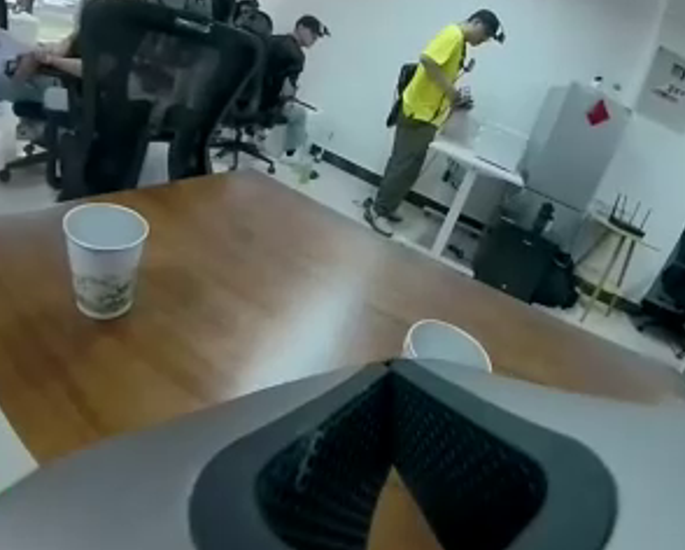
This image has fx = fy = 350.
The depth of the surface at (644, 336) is 7.6ft.
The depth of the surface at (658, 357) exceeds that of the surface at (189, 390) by 5.8ft.
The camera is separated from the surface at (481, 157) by 6.8ft.
